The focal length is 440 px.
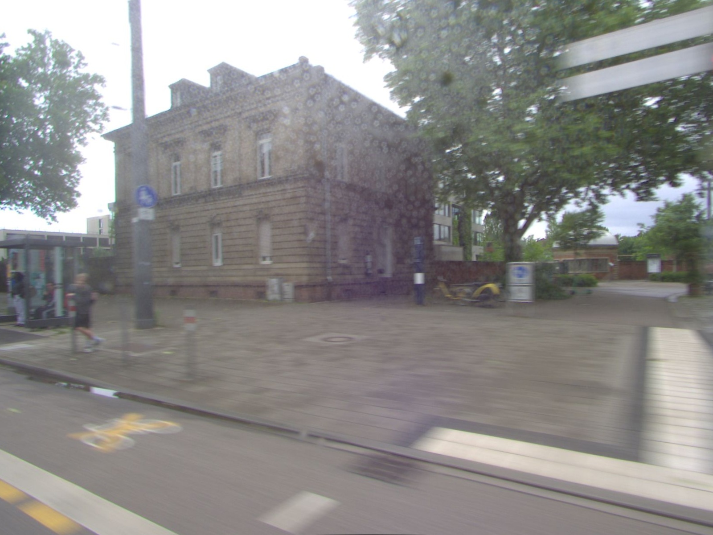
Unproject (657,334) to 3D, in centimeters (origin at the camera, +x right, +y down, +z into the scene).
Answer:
(737, 158, 1046)

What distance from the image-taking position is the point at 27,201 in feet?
99.2

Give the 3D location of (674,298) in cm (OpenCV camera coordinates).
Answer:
(1785, 168, 2401)

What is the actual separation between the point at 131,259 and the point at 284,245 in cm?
1269

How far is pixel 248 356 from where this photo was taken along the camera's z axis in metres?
8.38

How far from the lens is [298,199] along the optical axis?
1933cm

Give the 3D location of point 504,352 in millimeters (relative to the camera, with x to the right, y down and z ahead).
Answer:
(2827, 1572, 8278)

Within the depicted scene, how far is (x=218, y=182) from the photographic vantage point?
24.0 metres

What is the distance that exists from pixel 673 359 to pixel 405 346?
15.8 ft

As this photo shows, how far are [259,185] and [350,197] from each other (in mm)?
4377

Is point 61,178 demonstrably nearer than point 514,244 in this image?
No

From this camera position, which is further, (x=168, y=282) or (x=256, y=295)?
(x=168, y=282)

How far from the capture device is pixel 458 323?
41.7ft

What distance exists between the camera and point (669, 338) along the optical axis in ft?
32.5

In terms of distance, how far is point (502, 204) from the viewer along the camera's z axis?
90.7ft

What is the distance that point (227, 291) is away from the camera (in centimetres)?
2194

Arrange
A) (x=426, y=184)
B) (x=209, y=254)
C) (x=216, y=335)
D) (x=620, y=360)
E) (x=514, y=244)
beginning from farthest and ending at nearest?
(x=426, y=184)
(x=514, y=244)
(x=209, y=254)
(x=216, y=335)
(x=620, y=360)

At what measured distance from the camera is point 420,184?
2835 centimetres

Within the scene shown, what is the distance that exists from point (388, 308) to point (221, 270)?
9.67 m

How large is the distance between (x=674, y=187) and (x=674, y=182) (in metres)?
1.82

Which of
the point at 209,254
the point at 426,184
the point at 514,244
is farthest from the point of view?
the point at 426,184

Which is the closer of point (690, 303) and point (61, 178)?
point (690, 303)

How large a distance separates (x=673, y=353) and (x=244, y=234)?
1763cm
